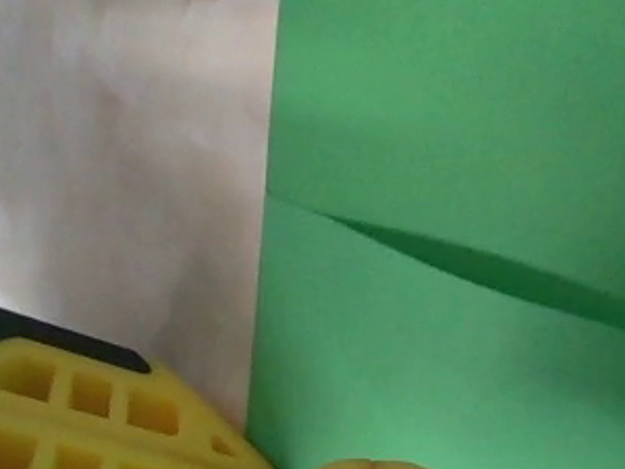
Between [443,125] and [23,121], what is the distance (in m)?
0.137

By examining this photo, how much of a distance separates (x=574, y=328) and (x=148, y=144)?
10.4 centimetres

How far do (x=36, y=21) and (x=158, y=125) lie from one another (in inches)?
2.33

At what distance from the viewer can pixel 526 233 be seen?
0.376 ft

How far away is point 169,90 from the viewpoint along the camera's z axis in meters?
0.172

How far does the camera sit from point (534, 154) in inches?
4.41

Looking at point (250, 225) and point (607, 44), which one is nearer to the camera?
point (607, 44)

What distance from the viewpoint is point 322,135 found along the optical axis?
0.463 feet

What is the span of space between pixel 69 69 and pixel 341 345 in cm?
10.3

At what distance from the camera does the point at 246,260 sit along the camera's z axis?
160mm

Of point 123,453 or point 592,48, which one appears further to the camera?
point 123,453

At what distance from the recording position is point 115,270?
195 mm

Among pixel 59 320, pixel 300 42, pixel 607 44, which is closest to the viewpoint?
pixel 607 44

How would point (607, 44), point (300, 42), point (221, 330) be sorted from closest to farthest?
point (607, 44) → point (300, 42) → point (221, 330)

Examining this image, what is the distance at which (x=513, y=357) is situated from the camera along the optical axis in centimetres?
11.9

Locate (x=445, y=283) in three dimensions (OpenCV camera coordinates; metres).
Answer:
(0.021, 0.007, 0.126)

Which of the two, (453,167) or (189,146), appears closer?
(453,167)

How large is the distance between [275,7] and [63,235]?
3.75 inches

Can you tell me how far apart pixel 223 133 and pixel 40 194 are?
0.079m

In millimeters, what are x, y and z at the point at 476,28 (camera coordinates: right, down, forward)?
(24, -30, 116)

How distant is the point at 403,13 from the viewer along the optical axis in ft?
0.412

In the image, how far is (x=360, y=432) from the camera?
0.469 feet

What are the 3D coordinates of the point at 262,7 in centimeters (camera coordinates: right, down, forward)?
(-0.9, -4.2, 14.8)
